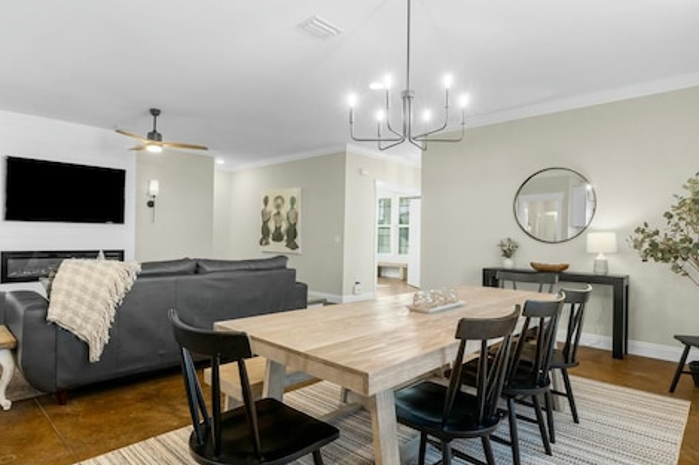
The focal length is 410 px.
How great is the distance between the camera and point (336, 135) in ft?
20.6

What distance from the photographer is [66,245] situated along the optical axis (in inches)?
221

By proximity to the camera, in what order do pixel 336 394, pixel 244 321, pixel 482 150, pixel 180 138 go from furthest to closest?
pixel 180 138 > pixel 482 150 > pixel 336 394 > pixel 244 321

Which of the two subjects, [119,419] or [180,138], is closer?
[119,419]

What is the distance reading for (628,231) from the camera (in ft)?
13.9

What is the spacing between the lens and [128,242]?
630cm

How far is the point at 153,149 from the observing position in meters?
4.73

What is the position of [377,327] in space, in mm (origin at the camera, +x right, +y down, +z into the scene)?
(117, 425, 1838)

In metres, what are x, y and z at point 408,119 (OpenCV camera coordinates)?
(0.41, -0.80, 3.01)

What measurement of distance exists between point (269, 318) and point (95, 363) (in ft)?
5.32

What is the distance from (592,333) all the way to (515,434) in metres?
3.09

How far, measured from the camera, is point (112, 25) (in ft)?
9.87

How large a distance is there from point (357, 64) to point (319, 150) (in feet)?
11.6

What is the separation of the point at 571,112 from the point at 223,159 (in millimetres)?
5967

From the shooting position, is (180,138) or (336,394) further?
(180,138)

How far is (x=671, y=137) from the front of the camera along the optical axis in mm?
4040

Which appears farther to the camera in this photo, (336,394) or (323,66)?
(323,66)

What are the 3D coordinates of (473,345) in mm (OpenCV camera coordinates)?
(488, 451, 1659)

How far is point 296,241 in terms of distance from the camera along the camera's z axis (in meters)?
7.57

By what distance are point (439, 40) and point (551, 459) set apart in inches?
114

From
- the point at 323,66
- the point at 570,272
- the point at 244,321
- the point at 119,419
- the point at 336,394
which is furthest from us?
the point at 570,272

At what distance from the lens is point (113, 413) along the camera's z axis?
8.30 feet

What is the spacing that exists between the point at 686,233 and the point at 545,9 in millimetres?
2459
